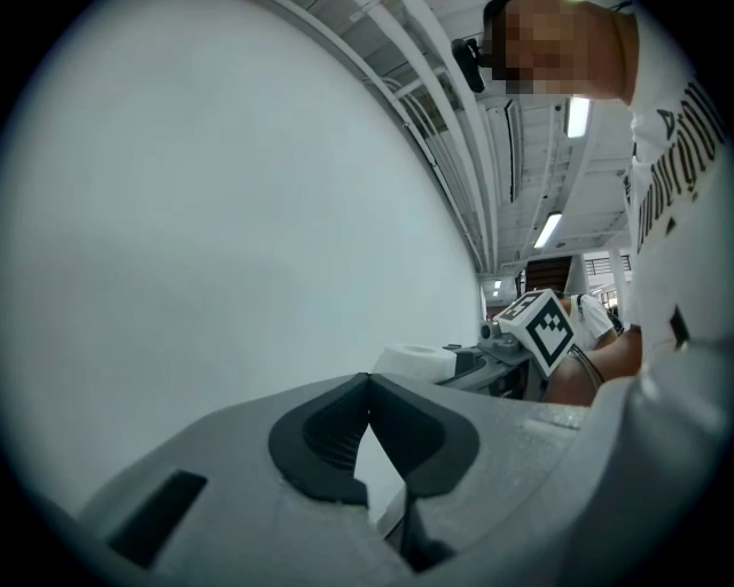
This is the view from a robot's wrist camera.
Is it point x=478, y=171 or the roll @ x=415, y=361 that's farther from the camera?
point x=478, y=171
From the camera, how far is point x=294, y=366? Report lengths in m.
0.297m
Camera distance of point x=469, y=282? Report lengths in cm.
231.1cm
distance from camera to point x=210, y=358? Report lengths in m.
0.189m
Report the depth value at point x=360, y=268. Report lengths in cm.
47.3cm
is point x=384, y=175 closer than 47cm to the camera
no
